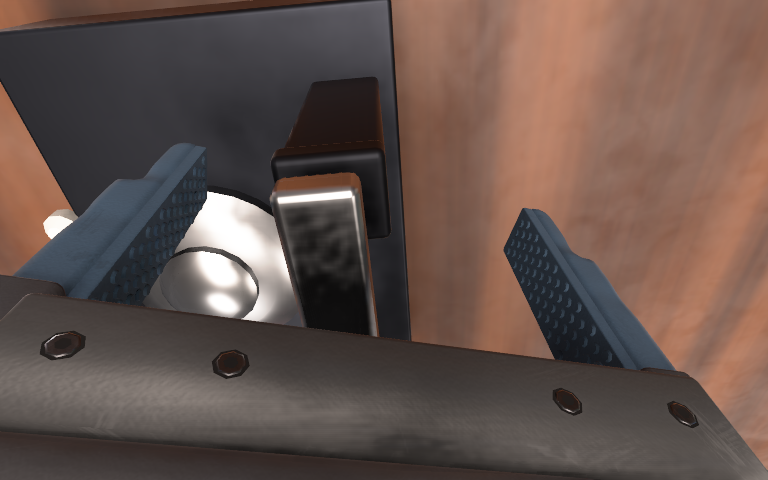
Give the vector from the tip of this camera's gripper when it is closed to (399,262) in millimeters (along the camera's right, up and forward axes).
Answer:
(13, -25, 61)

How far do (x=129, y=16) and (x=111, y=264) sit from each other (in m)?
0.13

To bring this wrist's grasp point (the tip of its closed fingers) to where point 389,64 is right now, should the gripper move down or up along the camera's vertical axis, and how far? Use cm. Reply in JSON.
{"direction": "up", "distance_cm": 5.3}

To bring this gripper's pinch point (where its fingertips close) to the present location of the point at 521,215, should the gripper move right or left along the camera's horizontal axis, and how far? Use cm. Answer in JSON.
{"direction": "right", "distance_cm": 5.6}

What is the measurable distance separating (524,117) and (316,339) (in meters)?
0.19

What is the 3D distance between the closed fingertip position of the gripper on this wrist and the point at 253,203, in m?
0.06

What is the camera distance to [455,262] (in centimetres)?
27.1

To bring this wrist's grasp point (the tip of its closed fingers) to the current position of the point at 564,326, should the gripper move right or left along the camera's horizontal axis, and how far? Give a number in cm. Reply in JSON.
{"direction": "right", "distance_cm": 5.6}

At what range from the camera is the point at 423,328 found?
0.30m

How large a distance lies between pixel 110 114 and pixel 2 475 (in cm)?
16.3

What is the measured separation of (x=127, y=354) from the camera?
2.17 inches

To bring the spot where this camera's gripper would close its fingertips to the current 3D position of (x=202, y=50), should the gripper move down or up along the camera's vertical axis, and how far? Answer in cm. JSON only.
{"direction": "up", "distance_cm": 5.6}

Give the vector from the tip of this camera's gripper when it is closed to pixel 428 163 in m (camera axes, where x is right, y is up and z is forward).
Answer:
(0.030, 0.029, 0.080)

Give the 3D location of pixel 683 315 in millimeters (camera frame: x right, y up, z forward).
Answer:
(216, -54, 305)

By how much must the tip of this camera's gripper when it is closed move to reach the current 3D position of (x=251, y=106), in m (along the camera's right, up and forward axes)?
(-0.047, 0.040, 0.016)

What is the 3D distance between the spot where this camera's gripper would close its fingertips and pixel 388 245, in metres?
0.06

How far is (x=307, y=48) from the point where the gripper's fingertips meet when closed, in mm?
62

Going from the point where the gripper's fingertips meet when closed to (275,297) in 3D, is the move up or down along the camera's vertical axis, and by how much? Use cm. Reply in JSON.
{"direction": "down", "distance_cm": 4.1}

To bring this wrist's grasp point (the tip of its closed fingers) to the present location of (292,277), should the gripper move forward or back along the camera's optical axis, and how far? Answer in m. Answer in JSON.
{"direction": "back", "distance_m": 0.070}

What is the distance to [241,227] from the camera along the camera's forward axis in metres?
0.18
